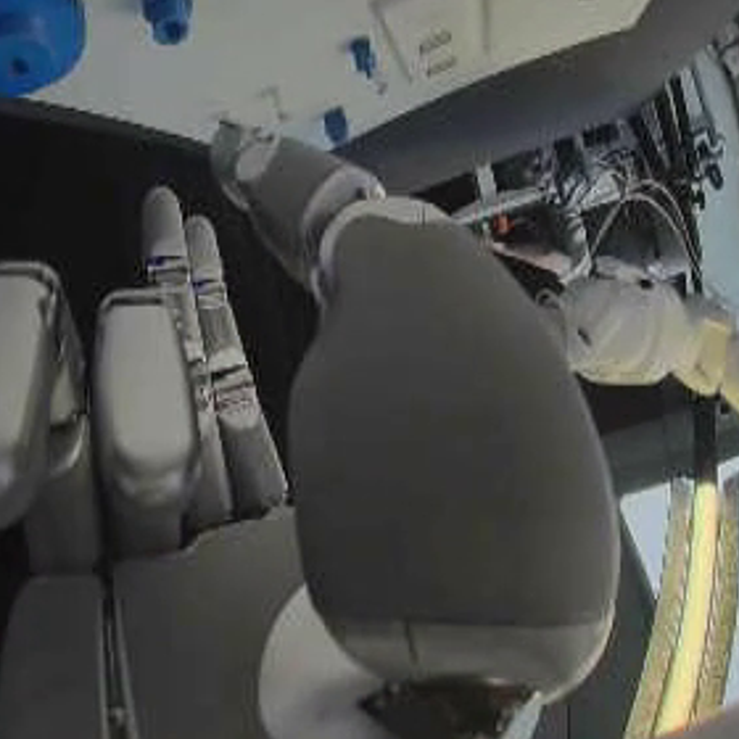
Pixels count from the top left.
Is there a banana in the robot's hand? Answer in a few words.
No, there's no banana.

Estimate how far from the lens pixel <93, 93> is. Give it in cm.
Pixel <93, 93> appears at a camera distance of 12.9 centimetres.

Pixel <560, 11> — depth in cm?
From the look of it, pixel <560, 11> is 19.3 centimetres from the camera.

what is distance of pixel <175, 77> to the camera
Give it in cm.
From the lens, pixel <175, 77> is about 15.4 centimetres away.

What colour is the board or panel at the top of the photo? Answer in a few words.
Off-white or pale grey

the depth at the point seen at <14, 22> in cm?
In this image, the depth of the point seen at <14, 22> is roughly 5.6 centimetres.

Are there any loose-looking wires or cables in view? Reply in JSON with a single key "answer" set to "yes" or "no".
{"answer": "yes"}

